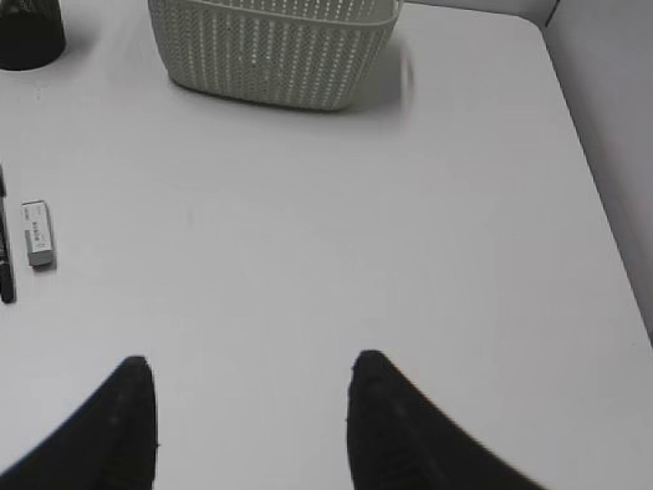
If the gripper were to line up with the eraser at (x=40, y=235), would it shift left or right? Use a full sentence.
From the hand's current position, the eraser at (x=40, y=235) is to the left.
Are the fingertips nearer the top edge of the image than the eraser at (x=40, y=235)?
No.
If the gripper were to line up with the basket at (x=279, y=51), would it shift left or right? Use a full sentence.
From the hand's current position, the basket at (x=279, y=51) is to the right.
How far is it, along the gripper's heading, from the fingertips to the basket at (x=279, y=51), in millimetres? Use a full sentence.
In the gripper's forward direction, the gap from the tips to the basket at (x=279, y=51) measures 391 mm.
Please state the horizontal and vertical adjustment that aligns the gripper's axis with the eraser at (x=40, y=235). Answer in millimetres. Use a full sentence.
In the gripper's frame, pointing the fingers straight at the eraser at (x=40, y=235) calls for a shift of 135 mm to the left and 67 mm down.
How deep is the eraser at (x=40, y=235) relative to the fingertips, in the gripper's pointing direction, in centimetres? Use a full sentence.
For the fingertips to be even with the eraser at (x=40, y=235), the arm must advance 27.6 cm.
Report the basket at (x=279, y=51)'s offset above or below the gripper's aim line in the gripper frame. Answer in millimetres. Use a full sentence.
For the arm to point straight at the basket at (x=279, y=51), its up/down shift in the gripper's own frame is 36 mm up.
